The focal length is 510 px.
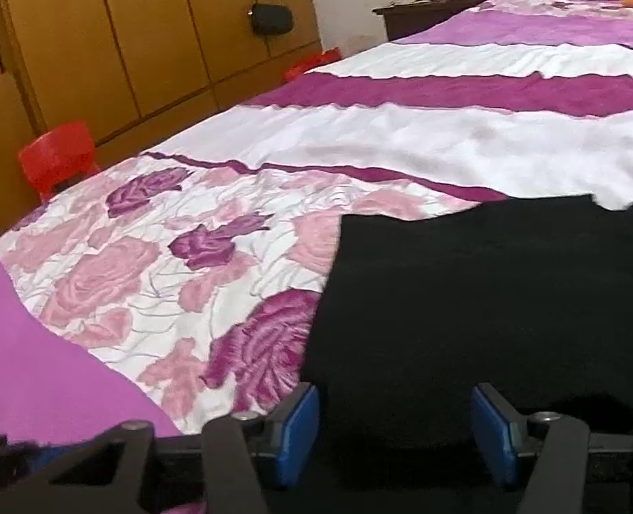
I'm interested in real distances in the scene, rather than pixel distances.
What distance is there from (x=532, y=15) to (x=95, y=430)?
55.87 inches

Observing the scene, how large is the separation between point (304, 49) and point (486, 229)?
2507 millimetres

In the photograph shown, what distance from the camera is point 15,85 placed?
1583 mm

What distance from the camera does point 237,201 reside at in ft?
1.587

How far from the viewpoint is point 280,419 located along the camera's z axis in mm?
104

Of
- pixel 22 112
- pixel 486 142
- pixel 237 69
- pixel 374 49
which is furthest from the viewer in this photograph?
pixel 237 69

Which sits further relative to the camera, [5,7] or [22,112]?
[22,112]

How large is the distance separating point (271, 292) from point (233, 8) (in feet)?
7.328

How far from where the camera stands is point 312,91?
2.797 ft

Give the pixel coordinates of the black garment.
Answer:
(623,328)

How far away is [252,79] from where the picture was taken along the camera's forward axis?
2.358 m

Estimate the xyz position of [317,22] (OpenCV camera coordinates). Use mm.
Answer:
(-27, -1299, 2599)

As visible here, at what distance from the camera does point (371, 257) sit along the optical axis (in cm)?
29.8

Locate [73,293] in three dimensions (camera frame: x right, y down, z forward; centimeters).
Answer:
(-21.9, 3.1, 41.4)

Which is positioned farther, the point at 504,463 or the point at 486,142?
the point at 486,142

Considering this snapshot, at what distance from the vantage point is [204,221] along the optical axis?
0.465m

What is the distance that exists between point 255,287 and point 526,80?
0.513 meters

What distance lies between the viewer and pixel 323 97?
0.786 meters
